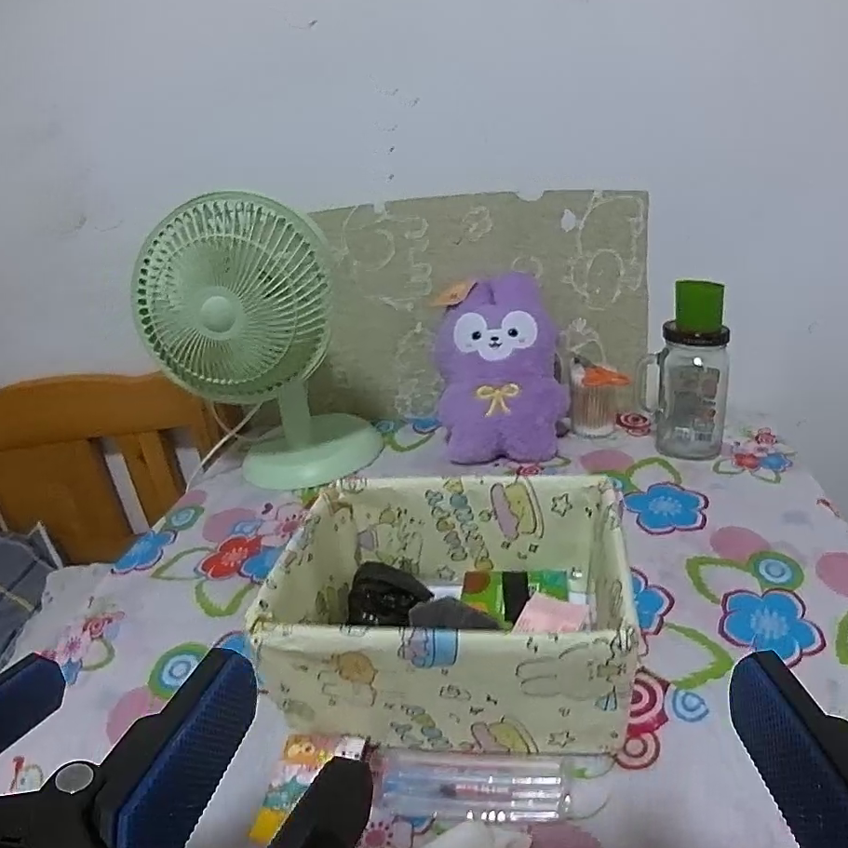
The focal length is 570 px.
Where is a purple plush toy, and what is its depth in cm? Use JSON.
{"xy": [504, 402], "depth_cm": 59.0}
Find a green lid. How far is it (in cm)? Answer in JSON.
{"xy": [700, 301], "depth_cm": 52.2}
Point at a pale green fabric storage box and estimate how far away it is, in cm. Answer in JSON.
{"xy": [550, 692], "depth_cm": 26.2}
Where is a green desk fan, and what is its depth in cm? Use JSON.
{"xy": [229, 275], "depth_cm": 44.8}
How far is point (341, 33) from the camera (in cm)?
50.5
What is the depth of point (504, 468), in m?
0.606
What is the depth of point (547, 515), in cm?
38.2
